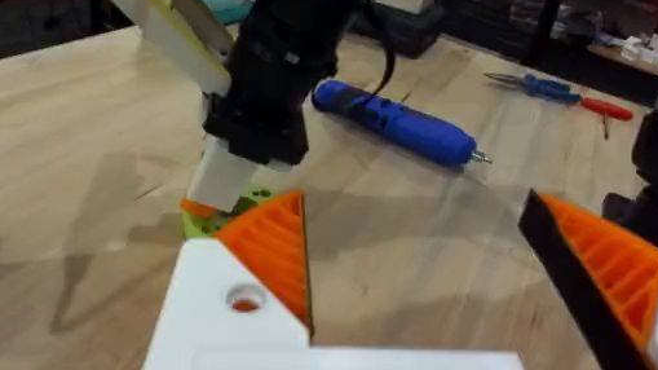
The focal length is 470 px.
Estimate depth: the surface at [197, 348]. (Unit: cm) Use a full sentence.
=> Seen from the camera, the surface at [197, 348] lies at a depth of 9.0 cm.
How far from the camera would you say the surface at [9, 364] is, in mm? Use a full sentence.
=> Along the camera's viewing axis, the surface at [9, 364] is 270 mm out.
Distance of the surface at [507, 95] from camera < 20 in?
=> No
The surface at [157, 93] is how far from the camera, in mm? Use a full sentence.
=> The range from the camera to the surface at [157, 93] is 572 mm.
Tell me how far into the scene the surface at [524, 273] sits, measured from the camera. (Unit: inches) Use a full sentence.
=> From the viewpoint of this photo, the surface at [524, 273] is 16.8 in away.
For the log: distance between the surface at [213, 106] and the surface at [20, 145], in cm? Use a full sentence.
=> The actual distance between the surface at [213, 106] and the surface at [20, 145] is close to 27.3 cm.
